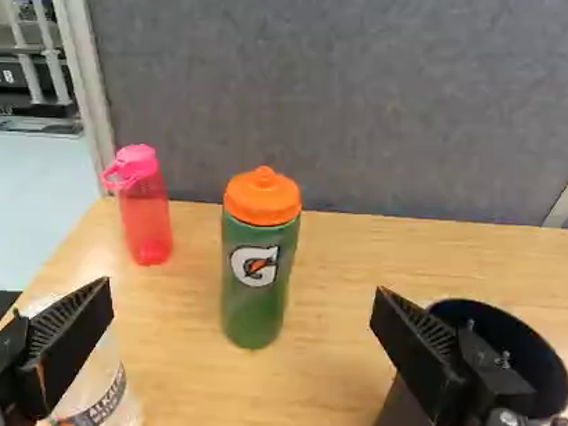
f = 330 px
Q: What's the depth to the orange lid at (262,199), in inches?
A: 10.9
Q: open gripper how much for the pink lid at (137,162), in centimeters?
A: 4.5
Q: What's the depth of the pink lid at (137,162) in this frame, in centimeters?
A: 40.3
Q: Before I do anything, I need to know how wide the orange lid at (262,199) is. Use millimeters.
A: 65
